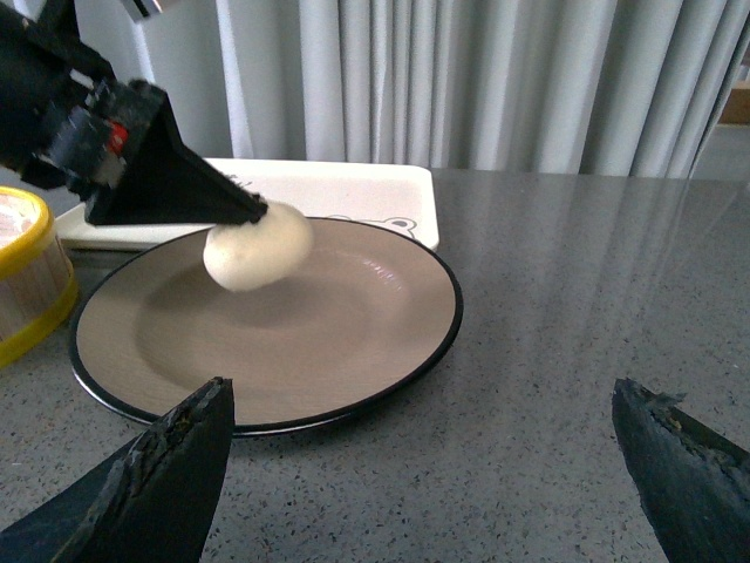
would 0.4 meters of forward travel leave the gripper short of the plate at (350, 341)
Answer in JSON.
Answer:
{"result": false}
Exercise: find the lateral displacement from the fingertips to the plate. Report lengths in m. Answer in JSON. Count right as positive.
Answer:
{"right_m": -0.024}
